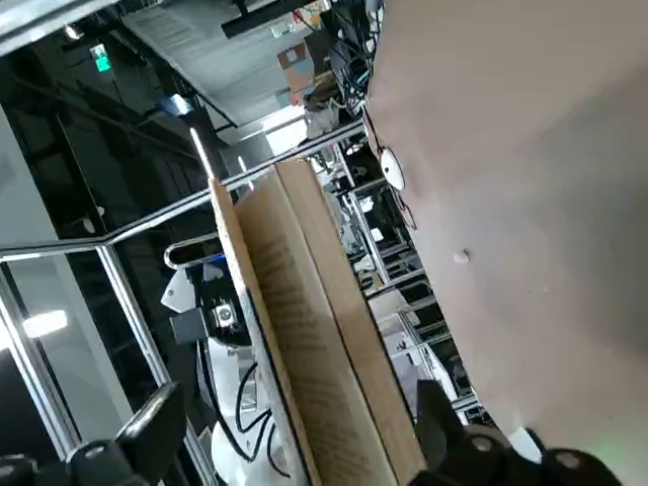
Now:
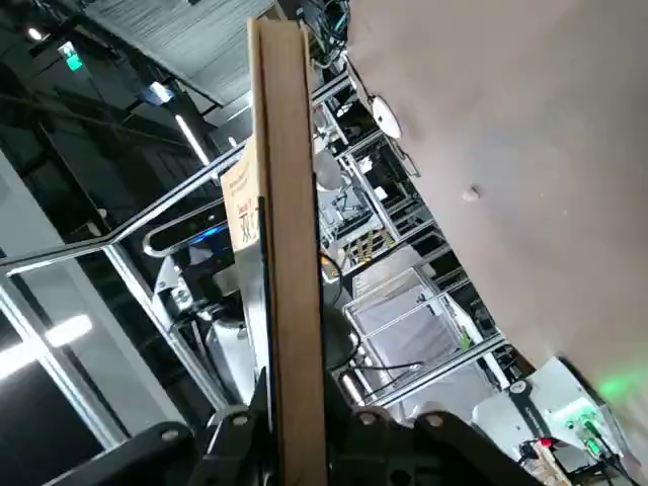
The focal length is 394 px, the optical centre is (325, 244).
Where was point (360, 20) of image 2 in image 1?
[381, 78]
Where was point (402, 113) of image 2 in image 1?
[407, 168]
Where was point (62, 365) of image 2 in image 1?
[30, 357]
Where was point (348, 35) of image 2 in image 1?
[368, 89]
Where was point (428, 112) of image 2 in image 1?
[432, 173]
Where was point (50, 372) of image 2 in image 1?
[17, 362]
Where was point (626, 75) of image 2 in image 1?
[605, 185]
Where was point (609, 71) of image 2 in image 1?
[591, 178]
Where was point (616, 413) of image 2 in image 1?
out of view
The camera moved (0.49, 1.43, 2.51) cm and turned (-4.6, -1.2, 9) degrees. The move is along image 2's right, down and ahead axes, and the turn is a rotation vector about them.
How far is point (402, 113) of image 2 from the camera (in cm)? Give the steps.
Same point in image 1: (407, 168)
Lens distortion: small
With the camera's turn undone = (407, 168) rotated by (4.6, 1.2, -9) degrees = (402, 121)
Parallax in y = 121 − 113 = 8 px, too small to triangulate
Depth ≈ 101.3 cm
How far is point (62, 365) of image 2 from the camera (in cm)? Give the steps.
Same point in image 1: (30, 357)
Lens distortion: small
With the camera's turn undone = (30, 357) rotated by (4.6, 1.2, -9) degrees = (67, 364)
Parallax in x = 67 − 62 = 5 px, too small to triangulate
Depth ≈ 105.8 cm
